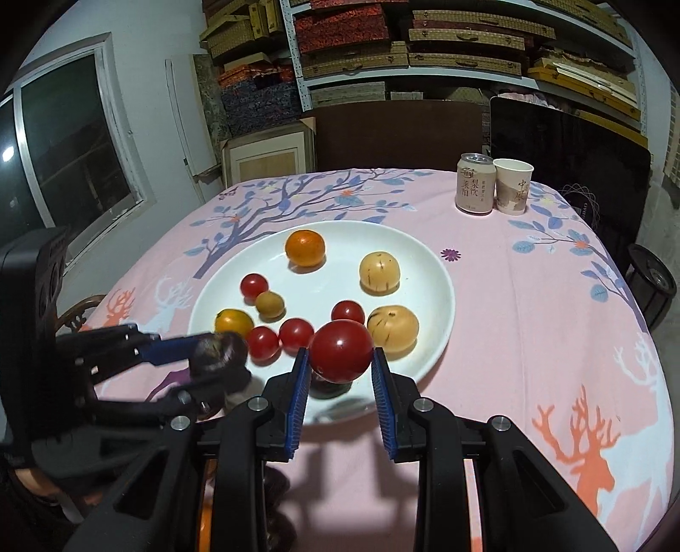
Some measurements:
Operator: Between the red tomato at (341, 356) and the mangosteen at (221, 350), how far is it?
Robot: 86 millimetres
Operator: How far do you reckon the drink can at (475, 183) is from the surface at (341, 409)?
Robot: 363 millimetres
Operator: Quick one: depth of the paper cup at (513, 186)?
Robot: 325 millimetres
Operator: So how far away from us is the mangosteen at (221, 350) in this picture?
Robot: 150 millimetres
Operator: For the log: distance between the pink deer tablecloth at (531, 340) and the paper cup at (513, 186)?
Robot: 265 millimetres
